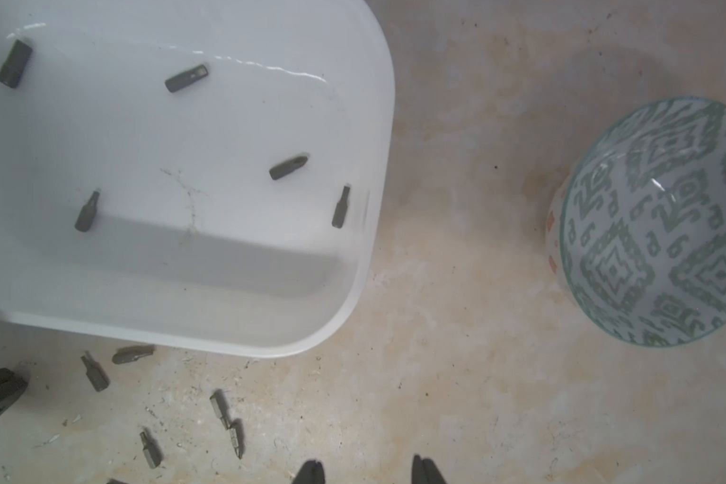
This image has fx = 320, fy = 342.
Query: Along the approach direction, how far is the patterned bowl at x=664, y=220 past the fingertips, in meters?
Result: 0.135 m
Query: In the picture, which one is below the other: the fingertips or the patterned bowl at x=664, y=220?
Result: the fingertips
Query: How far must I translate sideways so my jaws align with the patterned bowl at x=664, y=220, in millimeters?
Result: right: 185 mm
